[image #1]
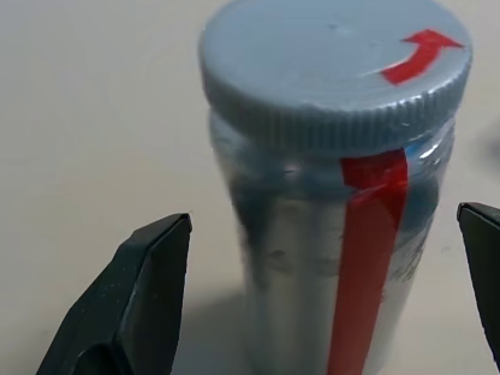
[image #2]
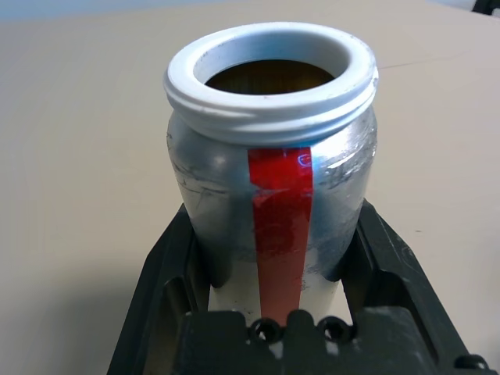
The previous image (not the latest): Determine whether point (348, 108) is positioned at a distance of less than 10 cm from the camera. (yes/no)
yes
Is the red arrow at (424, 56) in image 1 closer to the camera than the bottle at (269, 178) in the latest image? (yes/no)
no
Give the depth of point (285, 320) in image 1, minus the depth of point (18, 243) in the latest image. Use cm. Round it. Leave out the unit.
-7
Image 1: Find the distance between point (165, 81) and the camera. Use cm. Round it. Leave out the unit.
28
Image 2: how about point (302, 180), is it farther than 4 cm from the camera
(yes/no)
yes
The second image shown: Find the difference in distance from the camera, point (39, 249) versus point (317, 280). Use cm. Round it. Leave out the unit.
10
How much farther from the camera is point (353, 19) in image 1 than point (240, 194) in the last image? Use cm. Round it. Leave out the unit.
3
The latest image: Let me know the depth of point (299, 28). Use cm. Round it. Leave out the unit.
8
